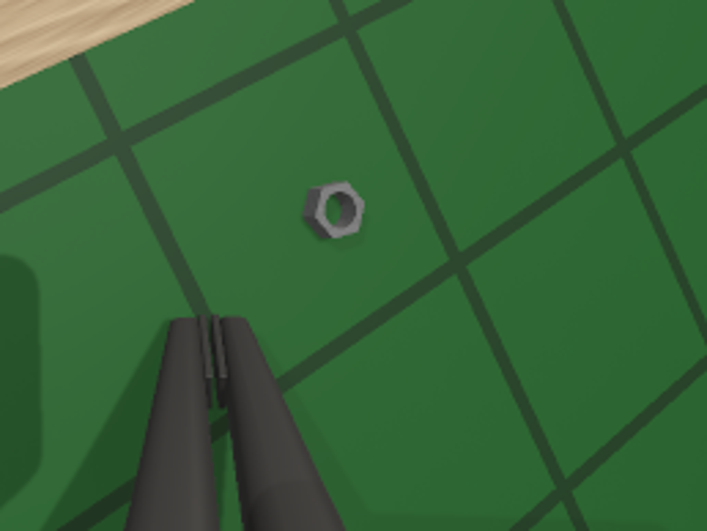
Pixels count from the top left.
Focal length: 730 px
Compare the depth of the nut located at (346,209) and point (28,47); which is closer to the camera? point (28,47)
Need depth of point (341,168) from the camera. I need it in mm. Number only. 147
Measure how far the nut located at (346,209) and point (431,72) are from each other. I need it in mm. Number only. 36
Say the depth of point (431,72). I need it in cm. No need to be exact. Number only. 16
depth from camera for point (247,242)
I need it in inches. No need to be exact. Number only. 5
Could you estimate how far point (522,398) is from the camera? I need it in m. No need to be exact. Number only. 0.18
